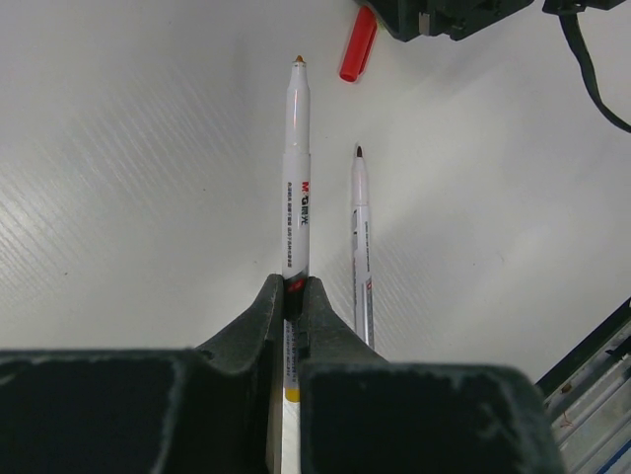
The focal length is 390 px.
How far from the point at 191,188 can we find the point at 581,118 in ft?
0.902

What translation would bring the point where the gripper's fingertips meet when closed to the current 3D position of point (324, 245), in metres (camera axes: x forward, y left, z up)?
(0.085, -0.005, 0.015)

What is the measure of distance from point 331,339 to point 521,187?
0.773 feet

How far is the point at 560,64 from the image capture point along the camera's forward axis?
26.9cm

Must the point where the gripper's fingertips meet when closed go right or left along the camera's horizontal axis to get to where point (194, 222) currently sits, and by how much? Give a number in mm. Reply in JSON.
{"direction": "left", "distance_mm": 68}

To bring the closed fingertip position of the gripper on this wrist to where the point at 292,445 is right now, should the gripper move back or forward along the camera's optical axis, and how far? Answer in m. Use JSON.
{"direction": "back", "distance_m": 0.084}

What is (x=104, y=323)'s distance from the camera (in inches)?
8.13

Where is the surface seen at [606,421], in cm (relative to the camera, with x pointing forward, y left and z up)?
(29.5, -22.6, -14.0)

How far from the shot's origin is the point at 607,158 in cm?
28.4

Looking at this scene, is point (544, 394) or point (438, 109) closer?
point (438, 109)

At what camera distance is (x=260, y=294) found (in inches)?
4.65

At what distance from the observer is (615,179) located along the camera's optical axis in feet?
0.941

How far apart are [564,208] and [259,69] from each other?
0.232 m

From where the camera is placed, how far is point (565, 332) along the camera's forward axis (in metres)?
0.284

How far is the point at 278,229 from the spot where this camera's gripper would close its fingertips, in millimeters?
84

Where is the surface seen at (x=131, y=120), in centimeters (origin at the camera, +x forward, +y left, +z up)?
(20.4, 9.7, 6.3)

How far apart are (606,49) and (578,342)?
21.6 centimetres

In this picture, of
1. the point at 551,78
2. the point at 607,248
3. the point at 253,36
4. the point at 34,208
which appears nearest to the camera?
the point at 34,208

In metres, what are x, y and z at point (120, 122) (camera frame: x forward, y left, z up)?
(0.203, 0.103, 0.062)

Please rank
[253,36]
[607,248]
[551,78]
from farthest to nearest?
[607,248] → [551,78] → [253,36]

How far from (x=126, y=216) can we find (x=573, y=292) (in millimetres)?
308

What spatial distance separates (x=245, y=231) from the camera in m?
0.222

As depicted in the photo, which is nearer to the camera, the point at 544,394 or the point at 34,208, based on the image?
the point at 34,208

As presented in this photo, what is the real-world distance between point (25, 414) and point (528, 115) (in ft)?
1.008

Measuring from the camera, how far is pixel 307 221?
0.134 meters

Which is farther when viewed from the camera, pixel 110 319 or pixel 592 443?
pixel 592 443

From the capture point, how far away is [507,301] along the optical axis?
0.269 m
